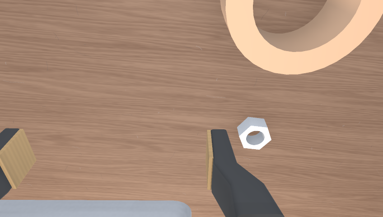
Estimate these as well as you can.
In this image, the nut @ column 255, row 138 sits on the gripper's right.
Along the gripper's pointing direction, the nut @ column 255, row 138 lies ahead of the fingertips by 13.8 centimetres.
